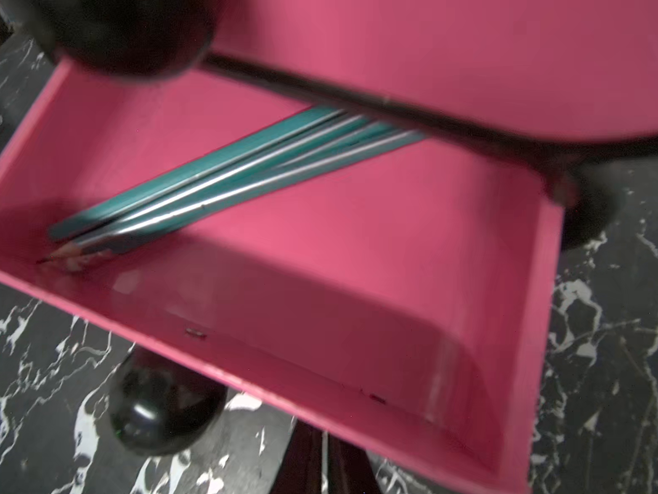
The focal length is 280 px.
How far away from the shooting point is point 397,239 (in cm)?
11.0

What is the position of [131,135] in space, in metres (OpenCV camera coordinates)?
(-0.092, -0.048, 0.132)

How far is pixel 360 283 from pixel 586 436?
0.472 ft

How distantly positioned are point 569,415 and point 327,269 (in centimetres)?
14.9

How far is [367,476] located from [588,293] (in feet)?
0.569

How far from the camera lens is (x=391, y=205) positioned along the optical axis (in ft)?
0.366

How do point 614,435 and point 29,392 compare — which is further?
point 29,392

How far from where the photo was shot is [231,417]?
0.159 metres

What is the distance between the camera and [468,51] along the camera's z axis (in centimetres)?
6.6

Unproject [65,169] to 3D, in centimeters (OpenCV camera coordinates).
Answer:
(-10.8, -3.0, 11.5)

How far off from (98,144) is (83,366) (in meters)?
0.133

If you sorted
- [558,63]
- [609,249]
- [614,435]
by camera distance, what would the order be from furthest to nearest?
[609,249] > [614,435] > [558,63]

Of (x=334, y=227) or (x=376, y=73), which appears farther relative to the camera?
(x=334, y=227)

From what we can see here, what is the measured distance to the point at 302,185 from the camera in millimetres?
114

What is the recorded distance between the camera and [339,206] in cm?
11.2

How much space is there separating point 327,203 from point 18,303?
233 mm

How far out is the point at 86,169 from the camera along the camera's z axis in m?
0.121

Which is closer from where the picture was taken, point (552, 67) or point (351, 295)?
point (552, 67)

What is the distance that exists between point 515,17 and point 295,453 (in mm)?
102

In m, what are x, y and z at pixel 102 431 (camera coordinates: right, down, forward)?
(-0.133, 0.101, 0.163)

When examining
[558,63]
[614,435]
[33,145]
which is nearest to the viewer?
[558,63]

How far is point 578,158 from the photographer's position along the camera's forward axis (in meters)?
0.077

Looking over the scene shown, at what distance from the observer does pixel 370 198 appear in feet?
0.370
